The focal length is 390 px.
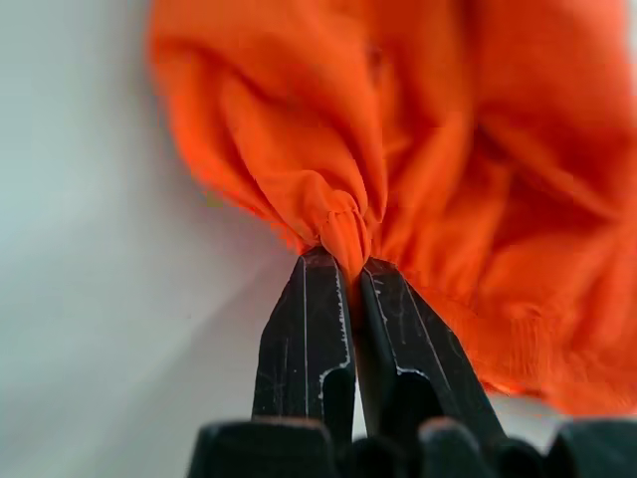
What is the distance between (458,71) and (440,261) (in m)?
0.049

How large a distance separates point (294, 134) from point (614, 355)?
0.119 meters

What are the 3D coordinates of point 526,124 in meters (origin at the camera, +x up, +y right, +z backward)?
(0.030, 0.056, -0.103)

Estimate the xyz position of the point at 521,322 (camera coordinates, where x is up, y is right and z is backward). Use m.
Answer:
(-0.024, 0.060, -0.112)

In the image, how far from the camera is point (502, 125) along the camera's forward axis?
105mm

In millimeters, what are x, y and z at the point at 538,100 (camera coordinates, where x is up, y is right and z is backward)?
(35, 57, -98)

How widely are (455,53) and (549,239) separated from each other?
5.8 cm

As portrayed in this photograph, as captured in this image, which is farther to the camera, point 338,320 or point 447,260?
point 447,260

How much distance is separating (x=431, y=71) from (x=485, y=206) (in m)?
0.039

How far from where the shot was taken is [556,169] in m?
0.106

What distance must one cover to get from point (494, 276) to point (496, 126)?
0.041 metres

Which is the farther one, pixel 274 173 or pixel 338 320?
pixel 274 173

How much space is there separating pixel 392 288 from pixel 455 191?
1.87 inches

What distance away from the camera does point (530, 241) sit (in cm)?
11.1

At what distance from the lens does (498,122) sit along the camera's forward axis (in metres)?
0.105

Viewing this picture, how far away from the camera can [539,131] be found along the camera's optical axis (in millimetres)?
103

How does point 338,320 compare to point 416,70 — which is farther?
point 416,70

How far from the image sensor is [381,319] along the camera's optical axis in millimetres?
66

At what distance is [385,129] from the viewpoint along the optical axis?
9.9cm

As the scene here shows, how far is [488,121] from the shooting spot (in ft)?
0.347

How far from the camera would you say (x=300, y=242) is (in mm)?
91
